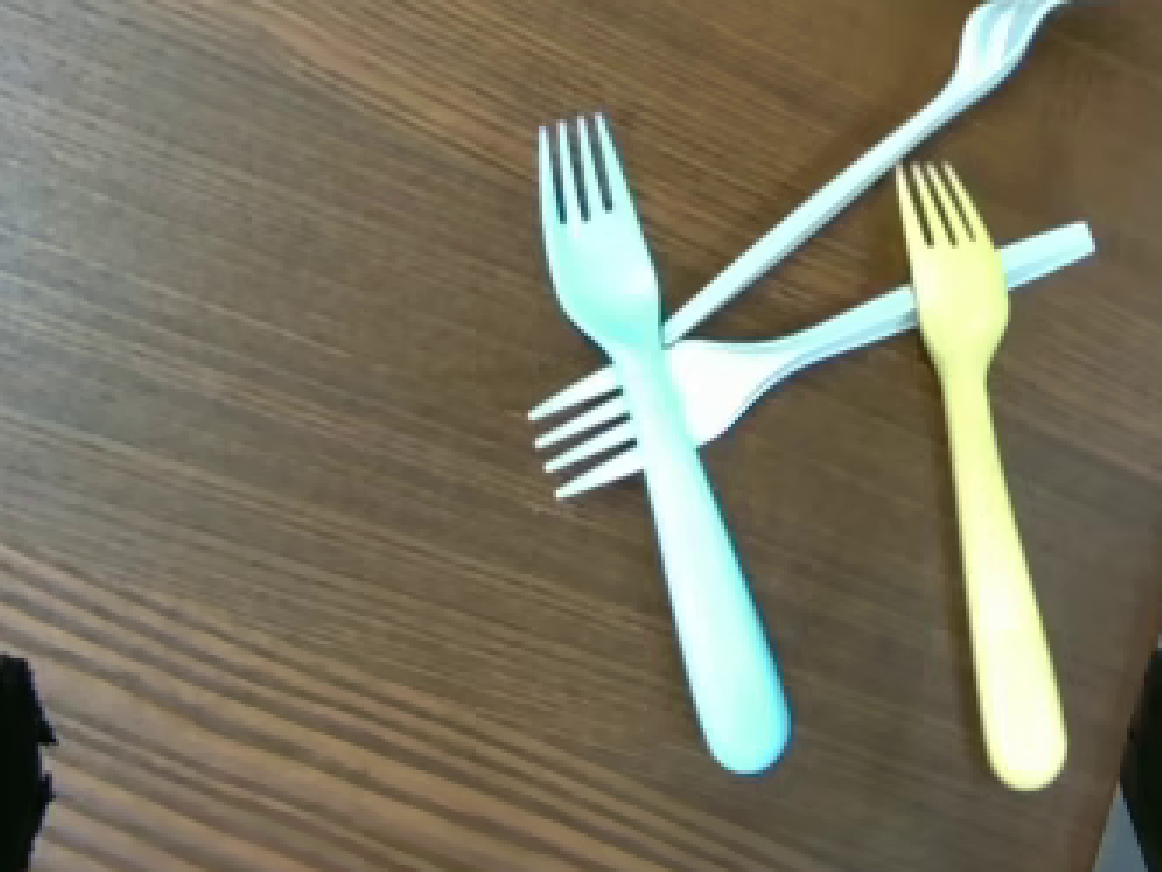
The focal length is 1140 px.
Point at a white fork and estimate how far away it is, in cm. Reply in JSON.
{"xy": [722, 372], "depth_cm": 27.3}
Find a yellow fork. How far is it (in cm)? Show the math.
Position in the image: (950, 243)
Edges: (941, 167), (1038, 786)
Size in pixels = sqrt((1038 - 941)^2 + (786 - 167)^2) = 627 px
Real size ≈ 15.7 cm
Distance from the camera = focal length * real size / size in pixels = 1140 * 15.7 / 627 = 28.5 cm
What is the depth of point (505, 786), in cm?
25.7
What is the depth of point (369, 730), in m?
0.25
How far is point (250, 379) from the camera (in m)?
0.26
